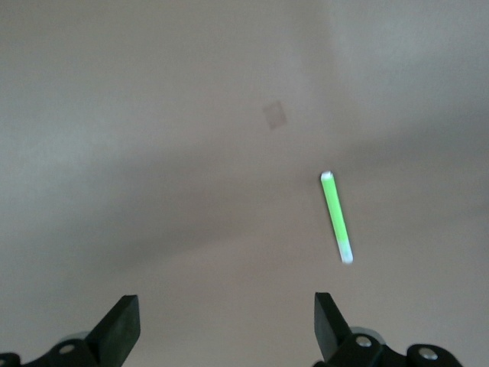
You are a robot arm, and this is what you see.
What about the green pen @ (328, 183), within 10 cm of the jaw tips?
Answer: No
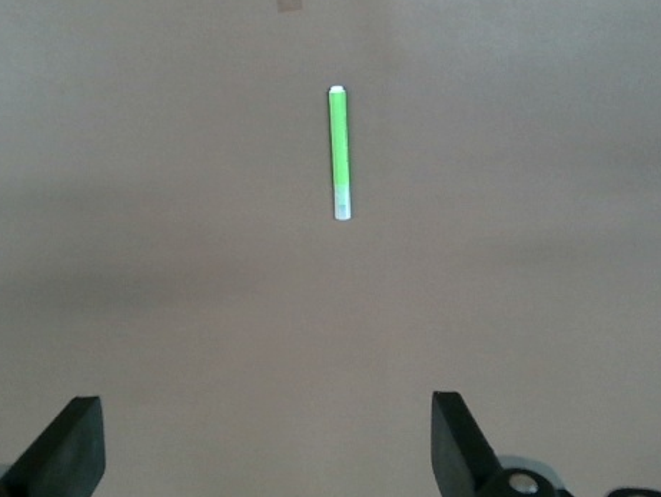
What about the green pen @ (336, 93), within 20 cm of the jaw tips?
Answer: No
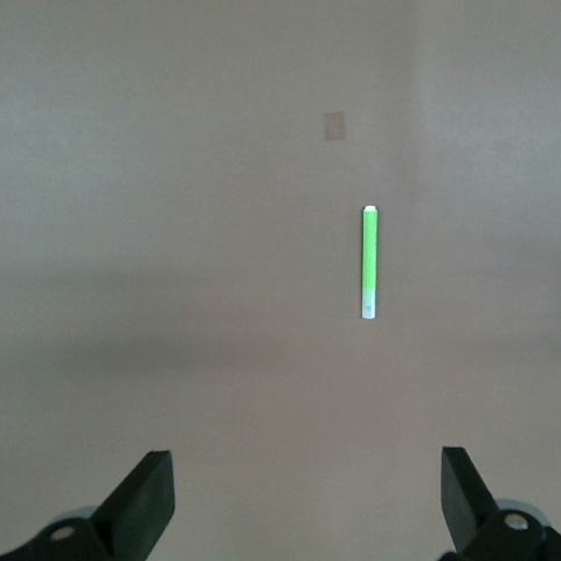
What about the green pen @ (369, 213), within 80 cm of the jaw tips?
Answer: Yes
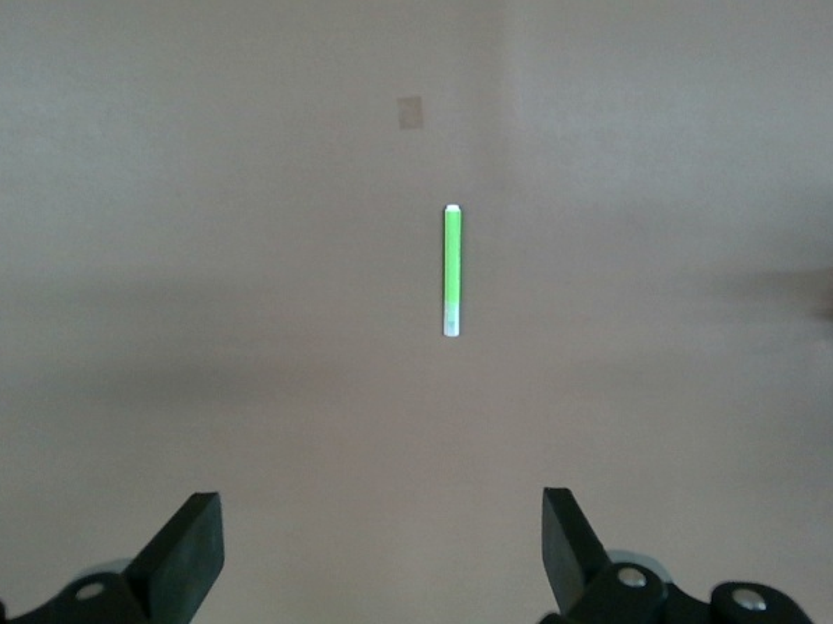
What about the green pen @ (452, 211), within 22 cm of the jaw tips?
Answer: No
